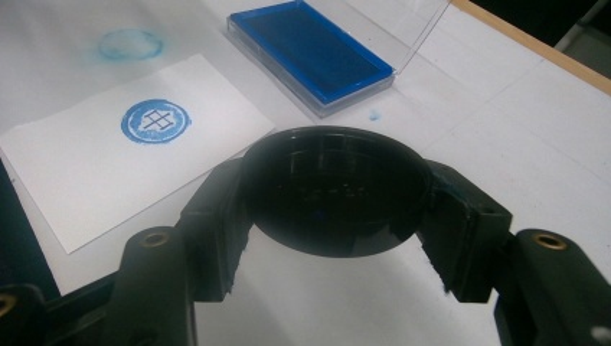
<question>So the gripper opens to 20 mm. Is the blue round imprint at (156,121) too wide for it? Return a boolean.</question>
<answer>true</answer>
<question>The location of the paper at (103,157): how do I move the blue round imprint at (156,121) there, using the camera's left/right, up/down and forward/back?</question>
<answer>22 mm to the left, 26 mm down and 24 mm back</answer>
